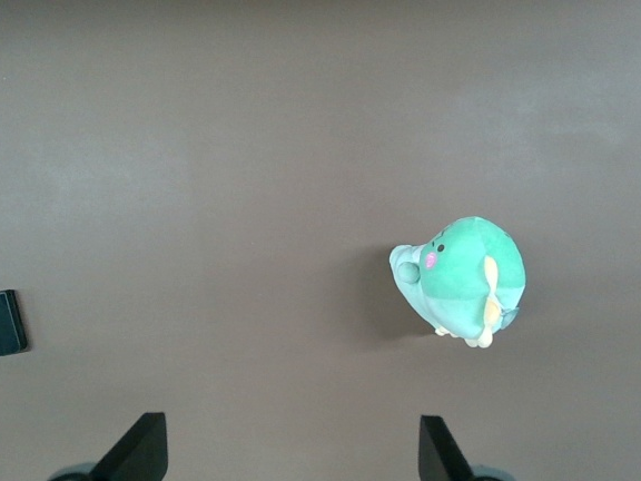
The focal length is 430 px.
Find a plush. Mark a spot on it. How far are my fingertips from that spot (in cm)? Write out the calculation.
Where the fingertips would meet: pixel (297, 425), depth ≈ 16.4 cm
Plush: pixel (462, 281), depth ≈ 41.3 cm
Forward = object depth - fingertip depth = 41.3 - 16.4 = 24.9 cm
Right of the fingertips ≈ 14.2 cm
Down from the fingertips ≈ -4.8 cm
Total distance = sqrt(forward^2 + right^2 + down^2) = sqrt(24.9^2 + 14.2^2 + (-4.8)^2) = 29.1 cm
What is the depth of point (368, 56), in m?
0.551
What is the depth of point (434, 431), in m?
0.133
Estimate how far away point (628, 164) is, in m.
0.581
